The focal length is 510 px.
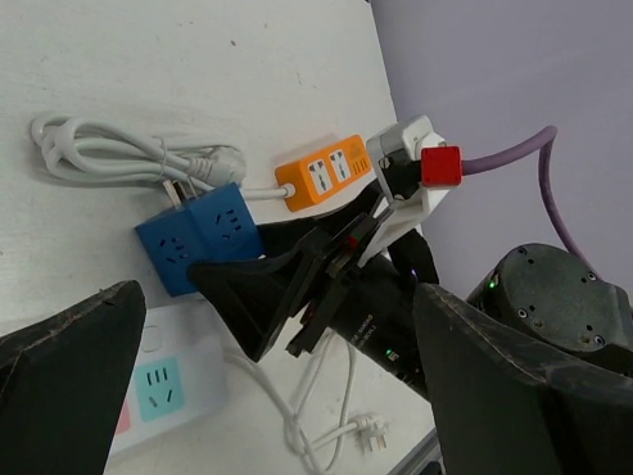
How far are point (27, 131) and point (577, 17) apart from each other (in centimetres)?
74.8

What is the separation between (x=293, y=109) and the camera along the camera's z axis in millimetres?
569

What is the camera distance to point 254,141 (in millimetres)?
496

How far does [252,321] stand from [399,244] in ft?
0.341

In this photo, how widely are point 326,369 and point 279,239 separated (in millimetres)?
203

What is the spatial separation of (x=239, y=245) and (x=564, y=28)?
0.650 m

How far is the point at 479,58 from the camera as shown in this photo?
808mm

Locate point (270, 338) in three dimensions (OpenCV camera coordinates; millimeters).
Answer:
(-28, 61, 306)

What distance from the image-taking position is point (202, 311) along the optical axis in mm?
357

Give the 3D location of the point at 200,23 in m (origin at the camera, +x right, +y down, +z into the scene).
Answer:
(-0.108, -0.200, 0.466)

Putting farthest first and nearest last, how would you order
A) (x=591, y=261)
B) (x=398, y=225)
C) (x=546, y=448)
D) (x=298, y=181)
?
1. (x=591, y=261)
2. (x=298, y=181)
3. (x=398, y=225)
4. (x=546, y=448)

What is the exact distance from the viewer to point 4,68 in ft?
0.985

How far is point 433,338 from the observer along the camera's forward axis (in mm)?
130

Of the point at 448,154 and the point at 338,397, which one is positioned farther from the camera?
the point at 338,397

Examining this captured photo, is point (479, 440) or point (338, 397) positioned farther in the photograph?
point (338, 397)

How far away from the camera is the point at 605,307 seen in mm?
234

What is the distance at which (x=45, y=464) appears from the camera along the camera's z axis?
92 mm

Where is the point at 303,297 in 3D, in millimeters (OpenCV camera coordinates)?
(-7, 33, 279)

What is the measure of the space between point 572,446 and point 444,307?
0.185ft

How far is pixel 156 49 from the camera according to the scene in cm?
41.1

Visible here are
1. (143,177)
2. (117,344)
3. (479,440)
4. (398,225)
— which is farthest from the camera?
(143,177)

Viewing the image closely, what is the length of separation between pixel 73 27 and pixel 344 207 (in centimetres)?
23.1

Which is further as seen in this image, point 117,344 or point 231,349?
point 231,349
